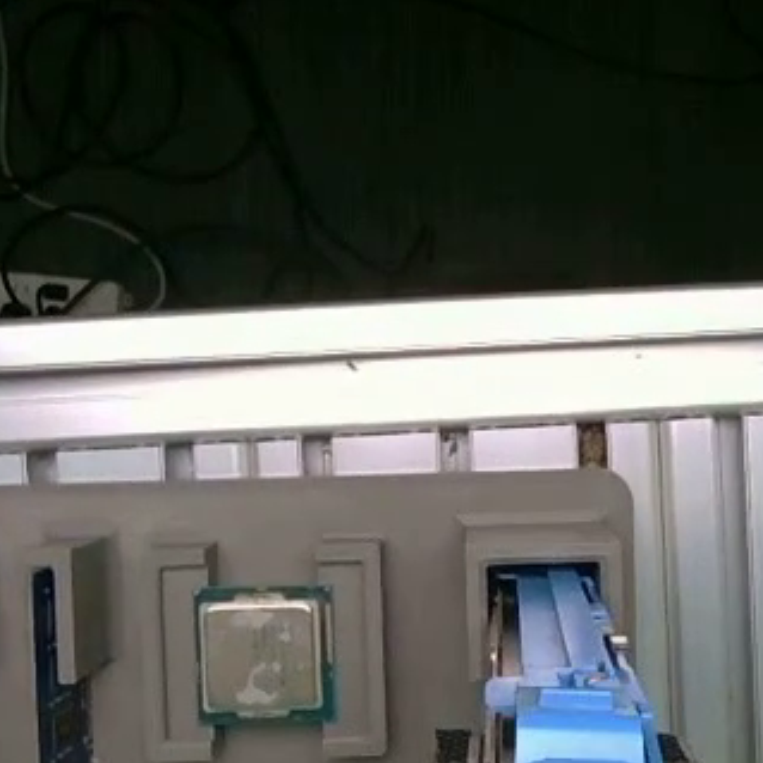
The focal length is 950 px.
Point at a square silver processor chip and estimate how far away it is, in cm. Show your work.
Position in the image: (261, 639)
Endpoints: (258, 593), (265, 719)
Span in the image = sqrt((265 - 258)^2 + (719 - 593)^2) = 126 px
True span ≈ 3.5 cm
Depth = focal length * true span / span in the image = 950 * 3.5 / 126 = 26.4 cm
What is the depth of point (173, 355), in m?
0.272
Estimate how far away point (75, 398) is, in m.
0.272
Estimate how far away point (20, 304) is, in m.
1.076
